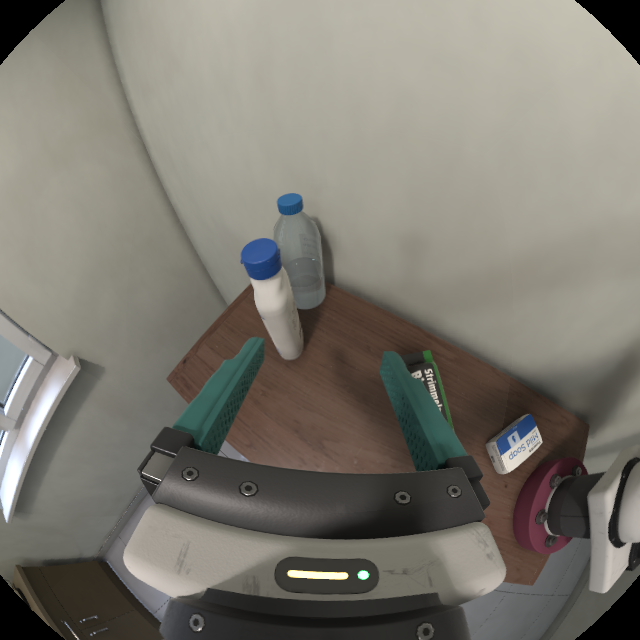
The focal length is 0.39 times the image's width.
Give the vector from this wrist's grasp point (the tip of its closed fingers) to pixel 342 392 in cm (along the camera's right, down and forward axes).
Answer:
(3.2, 8.6, 19.7)

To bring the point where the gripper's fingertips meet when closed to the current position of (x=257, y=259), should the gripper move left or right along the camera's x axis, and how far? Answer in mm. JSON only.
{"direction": "left", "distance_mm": 65}

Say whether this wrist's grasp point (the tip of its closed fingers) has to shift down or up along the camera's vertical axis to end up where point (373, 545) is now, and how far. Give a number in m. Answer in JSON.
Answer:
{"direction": "down", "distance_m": 0.021}

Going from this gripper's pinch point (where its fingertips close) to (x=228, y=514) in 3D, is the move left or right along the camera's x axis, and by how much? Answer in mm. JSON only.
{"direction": "left", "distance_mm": 22}

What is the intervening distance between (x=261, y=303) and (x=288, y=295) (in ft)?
0.12

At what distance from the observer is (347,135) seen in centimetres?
23.3

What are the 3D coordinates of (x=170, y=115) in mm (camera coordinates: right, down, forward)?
(-319, -436, 326)

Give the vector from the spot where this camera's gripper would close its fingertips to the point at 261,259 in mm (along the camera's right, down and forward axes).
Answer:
(-61, -85, 69)

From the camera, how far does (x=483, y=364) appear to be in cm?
36.3

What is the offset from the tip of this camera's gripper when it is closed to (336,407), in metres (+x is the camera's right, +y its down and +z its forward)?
(0.022, 0.106, 0.186)

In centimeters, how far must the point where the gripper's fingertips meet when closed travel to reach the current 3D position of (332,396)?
21.6

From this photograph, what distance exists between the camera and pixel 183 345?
997 mm

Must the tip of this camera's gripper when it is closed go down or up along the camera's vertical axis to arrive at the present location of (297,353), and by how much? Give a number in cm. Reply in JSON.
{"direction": "down", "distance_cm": 2.8}

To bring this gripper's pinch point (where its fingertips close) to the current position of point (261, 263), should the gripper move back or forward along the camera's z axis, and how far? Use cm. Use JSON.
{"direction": "forward", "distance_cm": 7.0}

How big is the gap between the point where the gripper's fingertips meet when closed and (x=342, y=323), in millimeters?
266

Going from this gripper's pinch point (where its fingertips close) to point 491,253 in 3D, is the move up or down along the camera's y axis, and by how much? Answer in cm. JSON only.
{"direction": "up", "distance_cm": 10.4}

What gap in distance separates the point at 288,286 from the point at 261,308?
0.04 meters

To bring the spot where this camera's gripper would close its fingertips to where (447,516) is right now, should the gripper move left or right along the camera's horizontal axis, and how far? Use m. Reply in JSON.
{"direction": "right", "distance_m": 0.028}

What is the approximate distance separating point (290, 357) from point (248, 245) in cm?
19.7

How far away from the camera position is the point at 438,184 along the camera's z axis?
221 mm
